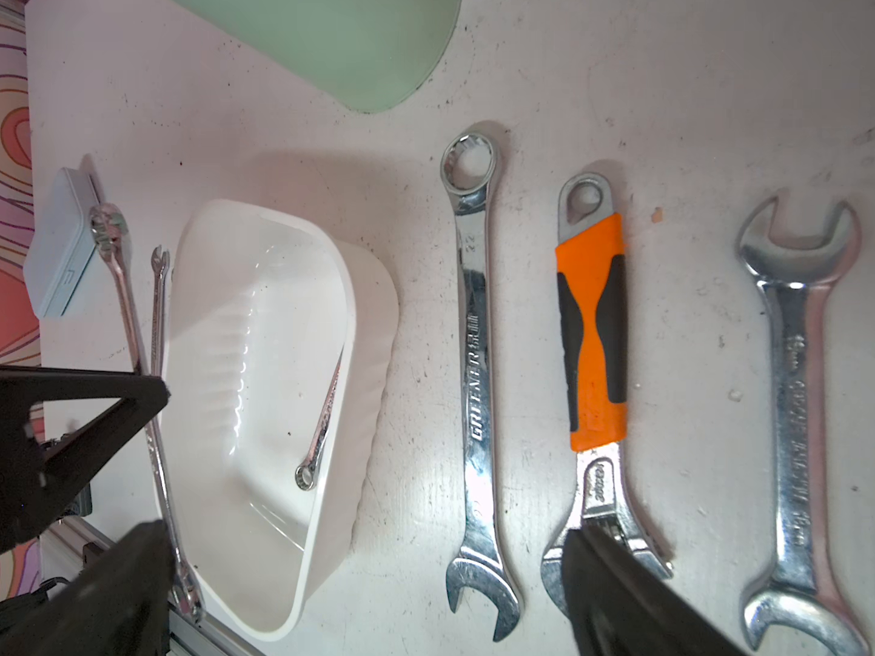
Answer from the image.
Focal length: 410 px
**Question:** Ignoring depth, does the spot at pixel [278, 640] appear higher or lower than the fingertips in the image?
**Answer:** lower

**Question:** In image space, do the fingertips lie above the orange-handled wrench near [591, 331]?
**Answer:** no

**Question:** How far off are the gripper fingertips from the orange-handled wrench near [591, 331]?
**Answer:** 144mm

